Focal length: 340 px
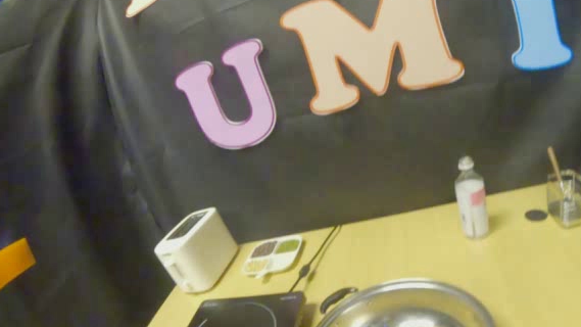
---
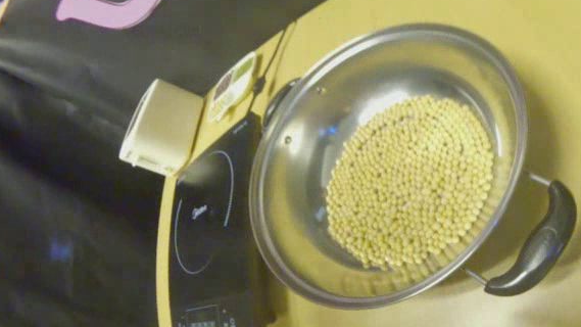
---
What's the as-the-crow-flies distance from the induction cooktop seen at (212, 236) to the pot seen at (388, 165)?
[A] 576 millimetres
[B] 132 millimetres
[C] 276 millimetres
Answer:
[C] 276 millimetres
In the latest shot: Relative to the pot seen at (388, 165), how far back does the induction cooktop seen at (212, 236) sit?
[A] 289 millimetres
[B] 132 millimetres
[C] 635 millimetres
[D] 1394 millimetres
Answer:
[B] 132 millimetres
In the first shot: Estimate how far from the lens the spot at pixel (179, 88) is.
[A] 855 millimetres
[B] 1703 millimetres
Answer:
[A] 855 millimetres
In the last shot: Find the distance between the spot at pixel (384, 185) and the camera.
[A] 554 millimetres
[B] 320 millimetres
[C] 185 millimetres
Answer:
[B] 320 millimetres
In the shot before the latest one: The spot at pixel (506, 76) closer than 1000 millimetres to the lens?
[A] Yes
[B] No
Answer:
[A] Yes
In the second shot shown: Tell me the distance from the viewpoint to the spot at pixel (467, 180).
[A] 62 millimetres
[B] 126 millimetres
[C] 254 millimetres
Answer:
[C] 254 millimetres
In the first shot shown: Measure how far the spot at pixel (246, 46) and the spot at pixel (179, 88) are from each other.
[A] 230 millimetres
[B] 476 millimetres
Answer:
[A] 230 millimetres
